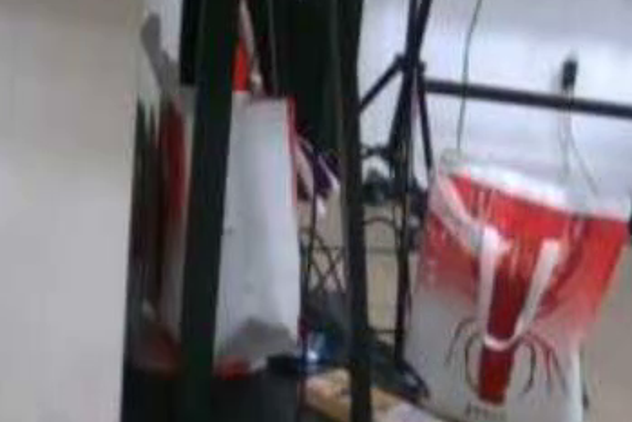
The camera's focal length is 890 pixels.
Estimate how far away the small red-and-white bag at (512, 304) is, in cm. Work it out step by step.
Real size ≈ 26.8 cm
Edge pixels: (413, 283), (594, 323)
Size in the image = √((594 − 413)² + (323 − 283)²) = 185 px
Distance = focal length × real size / size in the image = 890 × 26.8 / 185 = 128.9 cm
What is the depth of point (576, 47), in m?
2.903
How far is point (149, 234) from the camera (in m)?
1.149
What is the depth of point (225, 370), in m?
1.188
